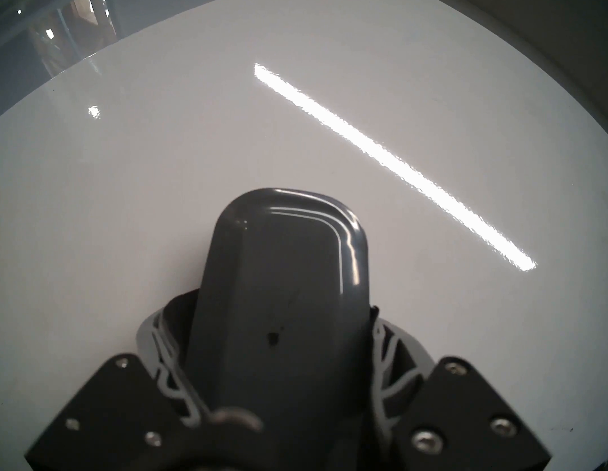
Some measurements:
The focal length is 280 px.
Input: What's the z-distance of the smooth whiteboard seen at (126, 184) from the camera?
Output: 16.1 centimetres.
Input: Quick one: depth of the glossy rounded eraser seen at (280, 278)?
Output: 9.6 centimetres.
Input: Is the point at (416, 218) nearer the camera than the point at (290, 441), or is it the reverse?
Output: The point at (290, 441).
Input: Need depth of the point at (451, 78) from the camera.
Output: 23.9 centimetres.
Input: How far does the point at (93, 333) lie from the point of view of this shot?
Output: 13.0 centimetres.
